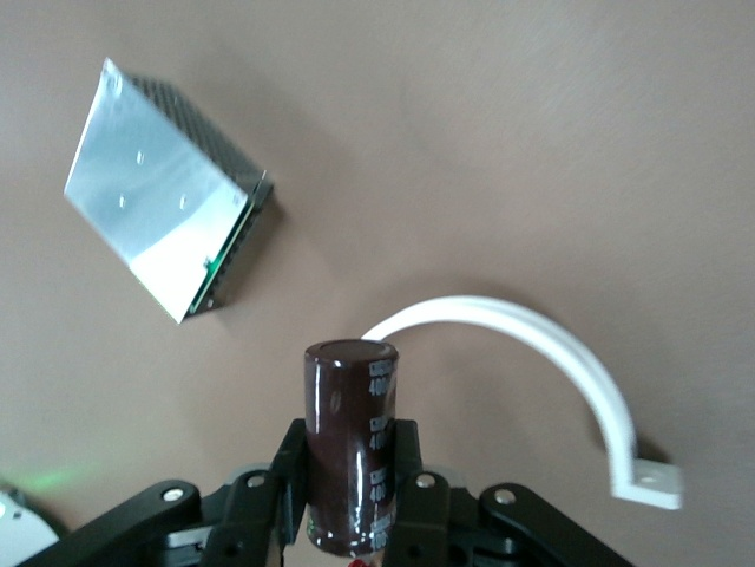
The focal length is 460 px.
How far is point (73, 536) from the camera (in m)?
0.095
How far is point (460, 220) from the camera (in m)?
0.239
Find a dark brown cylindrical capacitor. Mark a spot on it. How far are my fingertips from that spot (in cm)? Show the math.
Where the fingertips would meet: at (352, 461), depth: about 16.4 cm
Dark brown cylindrical capacitor: at (349, 375), depth: about 13.5 cm
Ahead = object depth - fingertip depth = 13.5 - 16.4 = -2.9 cm
Right of the fingertips: about 0.1 cm
Down from the fingertips: about -3.7 cm
Total distance = sqrt(ahead^2 + right^2 + down^2) = sqrt((-2.9)^2 + 0.1^2 + (-3.7)^2) = 4.7 cm
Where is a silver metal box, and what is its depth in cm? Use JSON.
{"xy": [161, 183], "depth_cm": 26.9}
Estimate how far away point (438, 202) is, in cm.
24.2
